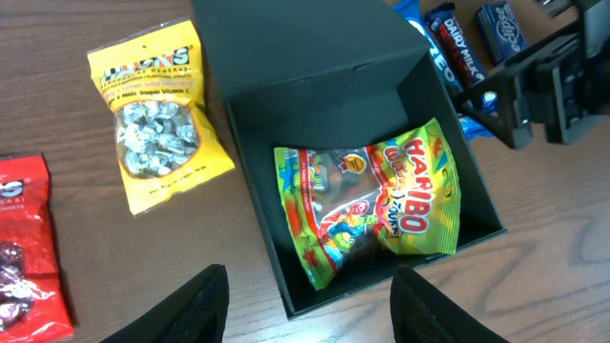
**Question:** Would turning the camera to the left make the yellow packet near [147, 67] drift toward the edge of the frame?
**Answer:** No

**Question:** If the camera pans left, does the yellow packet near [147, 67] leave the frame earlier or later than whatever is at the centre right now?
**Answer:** Later

